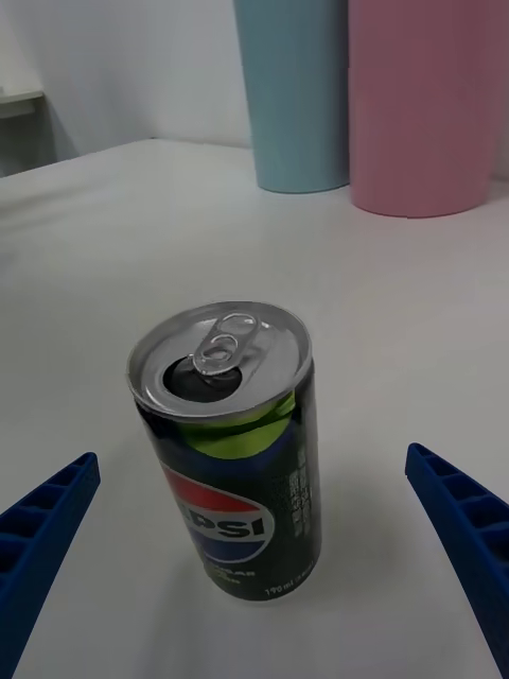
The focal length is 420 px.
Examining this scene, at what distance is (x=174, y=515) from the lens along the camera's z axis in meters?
0.189

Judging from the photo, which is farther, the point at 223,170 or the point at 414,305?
the point at 223,170

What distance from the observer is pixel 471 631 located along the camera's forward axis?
5.48 inches

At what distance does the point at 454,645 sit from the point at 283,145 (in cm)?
51.2

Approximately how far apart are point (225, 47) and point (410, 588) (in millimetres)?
845

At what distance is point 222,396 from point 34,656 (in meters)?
0.131

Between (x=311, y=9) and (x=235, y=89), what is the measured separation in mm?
365

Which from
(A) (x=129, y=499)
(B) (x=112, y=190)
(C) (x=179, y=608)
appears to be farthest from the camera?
(B) (x=112, y=190)

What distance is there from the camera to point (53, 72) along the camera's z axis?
1.285 metres

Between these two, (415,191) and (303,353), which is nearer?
(303,353)

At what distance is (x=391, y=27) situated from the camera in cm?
35.1

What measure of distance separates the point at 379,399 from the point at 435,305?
10.9 cm

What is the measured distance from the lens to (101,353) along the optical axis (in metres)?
0.302

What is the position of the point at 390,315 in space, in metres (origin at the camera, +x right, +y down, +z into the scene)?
(0.100, -0.019, 0.296)

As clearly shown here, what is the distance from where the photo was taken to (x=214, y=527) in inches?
4.88

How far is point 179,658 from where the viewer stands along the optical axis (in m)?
0.143

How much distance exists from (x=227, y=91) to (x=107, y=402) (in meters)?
0.725

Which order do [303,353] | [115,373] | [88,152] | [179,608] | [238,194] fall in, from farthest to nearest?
1. [88,152]
2. [238,194]
3. [115,373]
4. [179,608]
5. [303,353]

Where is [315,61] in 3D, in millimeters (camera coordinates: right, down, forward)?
(72, -309, 451)

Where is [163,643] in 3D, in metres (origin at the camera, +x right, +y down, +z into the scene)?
(-0.031, 0.108, 0.147)

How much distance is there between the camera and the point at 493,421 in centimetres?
20.9

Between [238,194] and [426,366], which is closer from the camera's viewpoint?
[426,366]

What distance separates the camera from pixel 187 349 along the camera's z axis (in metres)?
0.123
